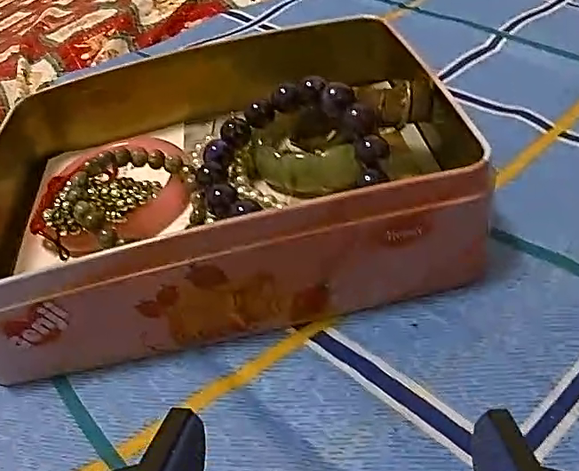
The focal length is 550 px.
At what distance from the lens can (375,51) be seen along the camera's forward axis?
0.888ft

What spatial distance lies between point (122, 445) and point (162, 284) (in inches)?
2.04

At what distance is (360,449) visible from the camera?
0.14 m

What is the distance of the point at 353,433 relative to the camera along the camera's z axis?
0.15 meters

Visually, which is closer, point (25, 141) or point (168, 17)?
point (25, 141)

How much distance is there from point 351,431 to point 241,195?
0.11m

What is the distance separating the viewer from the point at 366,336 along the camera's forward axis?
0.17 meters

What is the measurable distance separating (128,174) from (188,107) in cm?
5.2

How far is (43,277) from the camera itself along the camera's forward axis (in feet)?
0.50

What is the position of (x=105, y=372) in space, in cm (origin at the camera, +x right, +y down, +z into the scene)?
(-6.5, 4.7, 17.9)

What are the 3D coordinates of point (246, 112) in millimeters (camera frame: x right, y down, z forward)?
(-19, -54, 237)

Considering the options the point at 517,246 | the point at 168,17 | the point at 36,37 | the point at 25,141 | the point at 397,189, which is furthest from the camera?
the point at 36,37

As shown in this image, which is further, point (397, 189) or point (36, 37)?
point (36, 37)

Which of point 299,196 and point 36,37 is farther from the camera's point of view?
point 36,37

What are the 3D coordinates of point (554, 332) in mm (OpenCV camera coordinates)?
(83, 30, 156)

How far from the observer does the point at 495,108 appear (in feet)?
0.84

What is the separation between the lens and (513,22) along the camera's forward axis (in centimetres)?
31.7

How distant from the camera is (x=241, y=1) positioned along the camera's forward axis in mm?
484

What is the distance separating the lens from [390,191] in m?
0.15

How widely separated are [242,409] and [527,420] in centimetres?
8.4

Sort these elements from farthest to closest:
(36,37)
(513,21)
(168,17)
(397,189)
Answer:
(36,37), (168,17), (513,21), (397,189)

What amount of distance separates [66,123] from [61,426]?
173 millimetres

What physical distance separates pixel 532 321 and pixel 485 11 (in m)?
0.26
